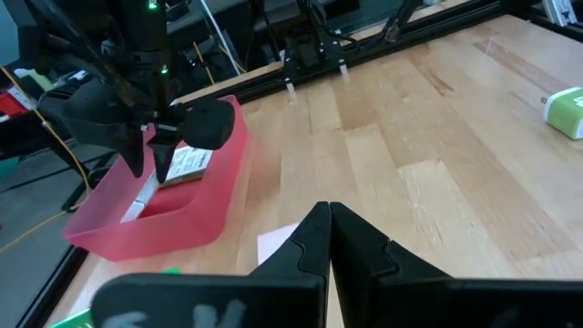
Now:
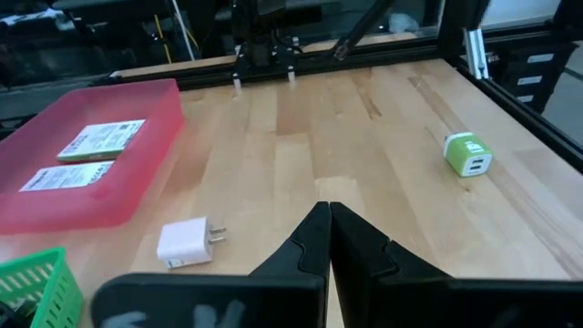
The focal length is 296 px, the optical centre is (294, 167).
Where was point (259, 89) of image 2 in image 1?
[313, 89]
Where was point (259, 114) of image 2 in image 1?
[319, 113]
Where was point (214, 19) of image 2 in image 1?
[253, 31]
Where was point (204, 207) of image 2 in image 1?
[289, 214]
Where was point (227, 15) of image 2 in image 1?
[263, 25]
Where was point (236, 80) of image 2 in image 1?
[289, 84]
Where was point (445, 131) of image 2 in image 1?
[538, 92]
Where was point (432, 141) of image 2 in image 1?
[524, 106]
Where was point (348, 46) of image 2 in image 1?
[398, 26]
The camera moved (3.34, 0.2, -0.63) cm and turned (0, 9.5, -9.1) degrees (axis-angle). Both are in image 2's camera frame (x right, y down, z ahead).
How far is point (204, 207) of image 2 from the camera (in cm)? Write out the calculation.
In image 1: (289, 214)
Lens distortion: small
Corrected for the turn = (289, 214) rotated by (0, -9.5, 9.1) degrees = (232, 210)
Parallax in x = 232 − 204 = 28 px
Pixels from centre = 232 − 294 = -62 px
Depth = (focal length × move right − pixels from centre × move ahead) ÷ parallax = (296 × 3.34 − (-62) × (-0.63)) ÷ 28 = (988.64 − 39.06) ÷ 28 = 949.58 ÷ 28 = 33.9 cm
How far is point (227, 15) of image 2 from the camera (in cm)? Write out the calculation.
In image 1: (263, 25)
Lens distortion: small
Corrected for the turn = (263, 25) rotated by (0, -9.5, 9.1) degrees = (236, 14)
Parallax in x = 236 − 227 = 9 px, too small to triangulate
Depth ≈ 80.8 cm
